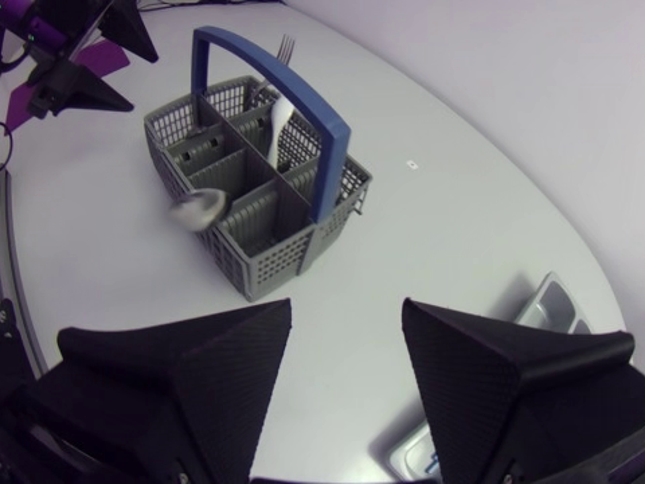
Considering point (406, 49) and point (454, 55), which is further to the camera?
point (406, 49)

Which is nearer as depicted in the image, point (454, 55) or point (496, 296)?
point (496, 296)

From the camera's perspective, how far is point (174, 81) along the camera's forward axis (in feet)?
1.606

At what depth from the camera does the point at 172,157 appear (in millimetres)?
285

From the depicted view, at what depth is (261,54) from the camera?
0.643 ft

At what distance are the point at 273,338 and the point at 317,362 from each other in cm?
23.1

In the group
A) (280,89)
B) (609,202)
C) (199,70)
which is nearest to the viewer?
(280,89)

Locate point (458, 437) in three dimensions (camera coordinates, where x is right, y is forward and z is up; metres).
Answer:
(0.038, 0.069, -0.058)

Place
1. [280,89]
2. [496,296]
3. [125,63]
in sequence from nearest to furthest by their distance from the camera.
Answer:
[280,89] < [496,296] < [125,63]

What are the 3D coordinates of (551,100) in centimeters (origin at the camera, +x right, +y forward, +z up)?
(46.4, 44.4, 28.8)

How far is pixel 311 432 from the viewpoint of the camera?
269mm

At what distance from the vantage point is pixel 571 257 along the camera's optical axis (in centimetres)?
47.5

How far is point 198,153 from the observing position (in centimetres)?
30.6

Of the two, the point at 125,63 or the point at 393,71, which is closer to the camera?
the point at 125,63

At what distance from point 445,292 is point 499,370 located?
354 millimetres

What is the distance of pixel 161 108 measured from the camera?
0.942 feet

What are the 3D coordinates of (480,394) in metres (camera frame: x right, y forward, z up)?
(0.037, 0.060, -0.037)

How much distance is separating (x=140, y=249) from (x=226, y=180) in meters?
0.145

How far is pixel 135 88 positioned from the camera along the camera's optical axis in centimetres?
46.3

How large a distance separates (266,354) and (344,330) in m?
0.252

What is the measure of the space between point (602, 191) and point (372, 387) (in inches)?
24.51

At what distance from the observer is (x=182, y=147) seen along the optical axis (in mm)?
287

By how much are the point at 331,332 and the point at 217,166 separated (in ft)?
0.693
